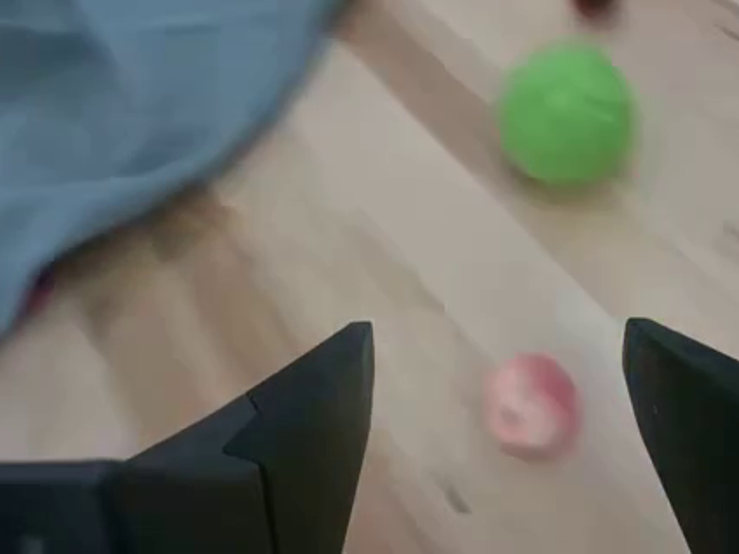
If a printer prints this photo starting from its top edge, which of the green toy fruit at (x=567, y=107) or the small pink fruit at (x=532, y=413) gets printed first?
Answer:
the green toy fruit
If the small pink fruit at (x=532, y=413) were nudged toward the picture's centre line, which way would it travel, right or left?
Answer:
left
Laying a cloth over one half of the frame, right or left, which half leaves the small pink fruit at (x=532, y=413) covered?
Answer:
right
